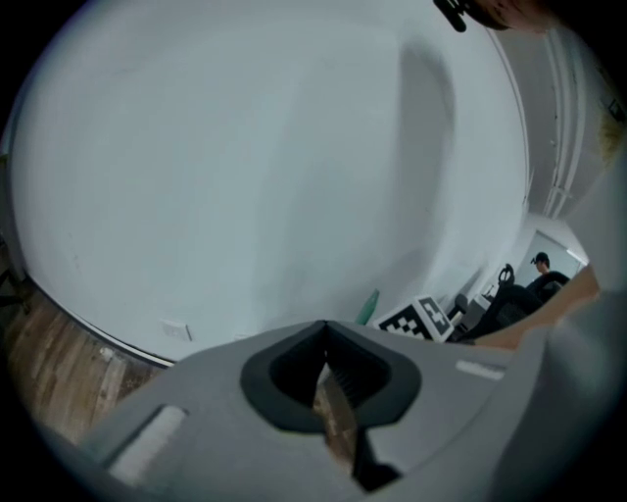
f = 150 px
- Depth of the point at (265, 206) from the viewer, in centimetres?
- 21.2 centimetres or so.
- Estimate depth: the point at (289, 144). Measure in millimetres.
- Its depth is about 181 millimetres.
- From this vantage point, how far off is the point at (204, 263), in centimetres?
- 21.5 centimetres.
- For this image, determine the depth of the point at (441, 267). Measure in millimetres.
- I'd estimate 467 millimetres.
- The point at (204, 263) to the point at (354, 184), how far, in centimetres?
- That's roughly 29.0 centimetres.
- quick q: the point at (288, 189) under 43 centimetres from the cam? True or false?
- true
